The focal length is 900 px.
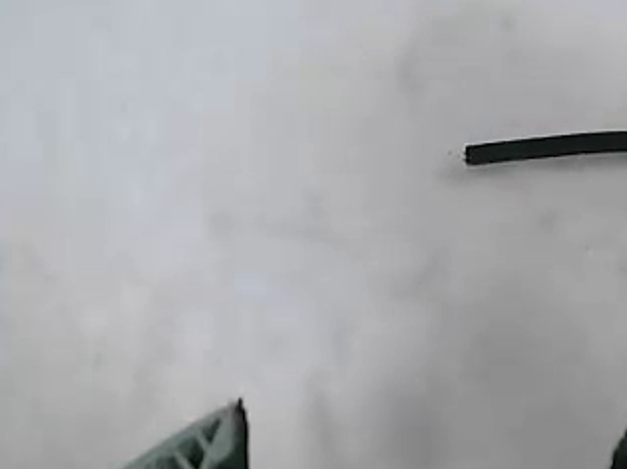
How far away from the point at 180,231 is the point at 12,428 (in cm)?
5.1

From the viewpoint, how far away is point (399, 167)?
0.180 m

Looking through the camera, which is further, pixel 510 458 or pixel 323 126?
pixel 323 126

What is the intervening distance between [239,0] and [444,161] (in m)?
0.059

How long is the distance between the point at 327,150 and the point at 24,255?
6.7cm

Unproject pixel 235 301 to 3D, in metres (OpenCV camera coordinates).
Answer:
(-0.015, 0.013, 0.176)

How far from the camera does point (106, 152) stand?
192 mm

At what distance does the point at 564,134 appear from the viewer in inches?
6.94

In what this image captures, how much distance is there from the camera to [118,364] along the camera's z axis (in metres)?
0.176

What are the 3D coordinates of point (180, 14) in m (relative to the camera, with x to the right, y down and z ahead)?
(-0.029, -0.048, 0.199)

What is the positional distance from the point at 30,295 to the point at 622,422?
116 millimetres

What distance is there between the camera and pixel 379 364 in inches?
6.63

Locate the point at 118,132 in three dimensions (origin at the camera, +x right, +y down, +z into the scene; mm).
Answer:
(-42, -22, 193)

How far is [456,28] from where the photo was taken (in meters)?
0.187

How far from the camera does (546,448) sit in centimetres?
15.9

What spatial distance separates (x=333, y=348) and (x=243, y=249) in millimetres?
27

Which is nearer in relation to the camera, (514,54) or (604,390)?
(604,390)

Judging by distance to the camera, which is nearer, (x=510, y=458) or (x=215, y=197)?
(x=510, y=458)

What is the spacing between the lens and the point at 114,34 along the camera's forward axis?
0.201 m

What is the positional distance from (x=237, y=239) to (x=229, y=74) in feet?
0.121

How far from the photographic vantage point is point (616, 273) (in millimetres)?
166
